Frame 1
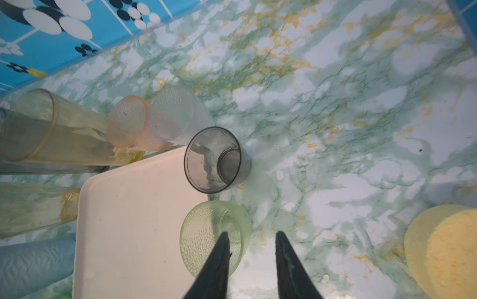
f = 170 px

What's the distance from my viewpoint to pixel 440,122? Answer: around 0.209 metres
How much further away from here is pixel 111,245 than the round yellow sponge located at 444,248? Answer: around 0.134 metres
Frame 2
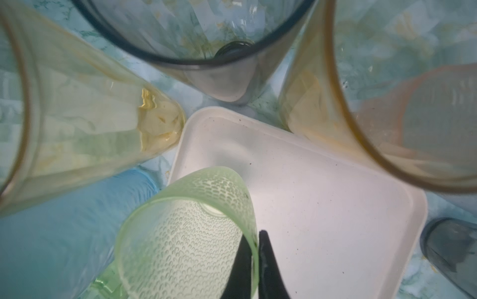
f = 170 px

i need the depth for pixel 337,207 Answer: around 0.186 metres
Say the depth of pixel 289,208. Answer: around 0.187 metres
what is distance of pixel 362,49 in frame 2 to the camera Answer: around 0.179 metres
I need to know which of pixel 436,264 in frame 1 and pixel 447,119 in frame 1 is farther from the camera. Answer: pixel 447,119 in frame 1
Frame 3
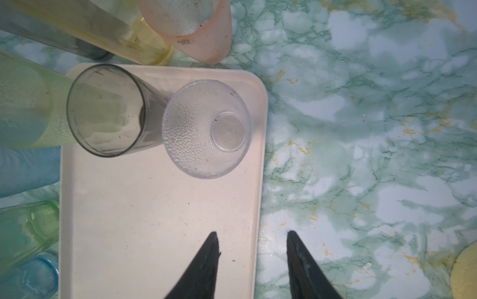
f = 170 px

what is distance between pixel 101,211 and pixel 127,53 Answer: around 0.200 metres
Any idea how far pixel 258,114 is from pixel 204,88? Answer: around 0.079 metres
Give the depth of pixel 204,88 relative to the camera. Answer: around 0.144 metres
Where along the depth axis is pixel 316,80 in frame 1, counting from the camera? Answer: around 0.261 metres
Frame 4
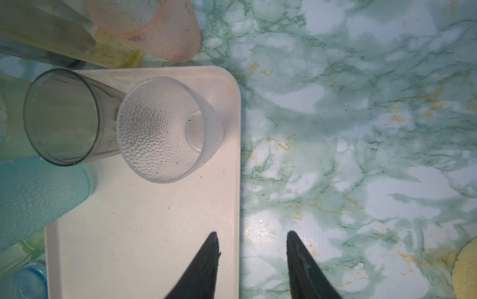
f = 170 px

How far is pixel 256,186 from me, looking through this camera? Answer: around 0.199 metres
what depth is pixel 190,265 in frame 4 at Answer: around 0.066 metres
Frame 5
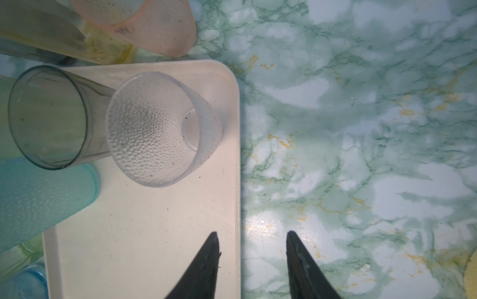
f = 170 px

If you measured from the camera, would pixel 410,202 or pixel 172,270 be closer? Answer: pixel 410,202
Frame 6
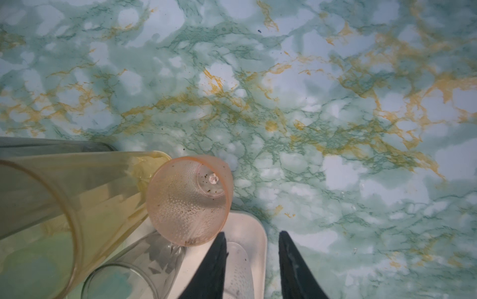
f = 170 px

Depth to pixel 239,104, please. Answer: around 0.213 metres
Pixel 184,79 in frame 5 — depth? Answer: around 0.189 metres
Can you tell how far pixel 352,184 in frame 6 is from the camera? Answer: around 0.211 metres
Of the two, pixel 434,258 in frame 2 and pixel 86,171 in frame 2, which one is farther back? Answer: pixel 434,258 in frame 2
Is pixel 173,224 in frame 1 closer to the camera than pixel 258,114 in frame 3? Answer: nope
